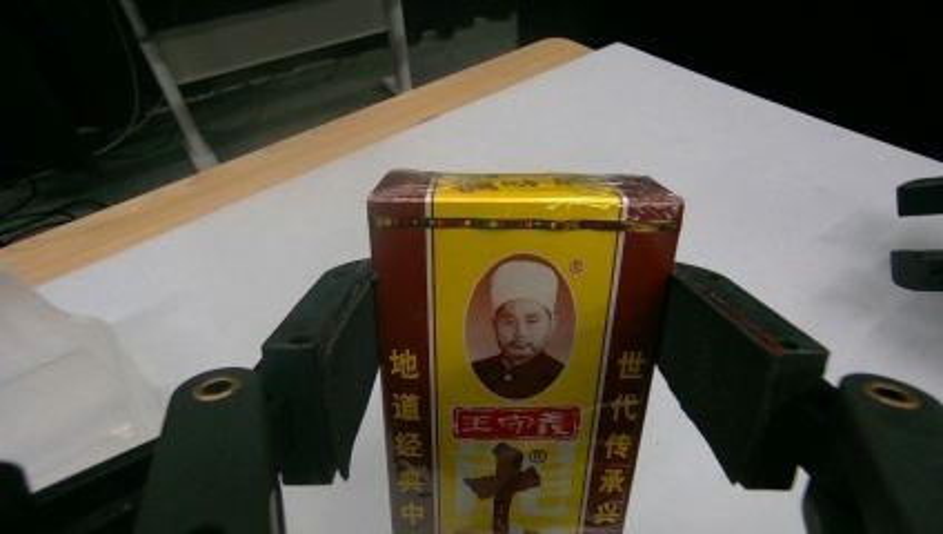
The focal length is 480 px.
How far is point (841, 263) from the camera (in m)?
0.309
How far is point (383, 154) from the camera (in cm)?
40.2
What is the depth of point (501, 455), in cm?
10.3
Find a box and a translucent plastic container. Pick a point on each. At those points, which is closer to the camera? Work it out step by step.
Box: pixel (521, 261), depth ≈ 8.7 cm
Translucent plastic container: pixel (81, 406), depth ≈ 21.7 cm
Comparison: 8.7 < 21.7
Answer: box
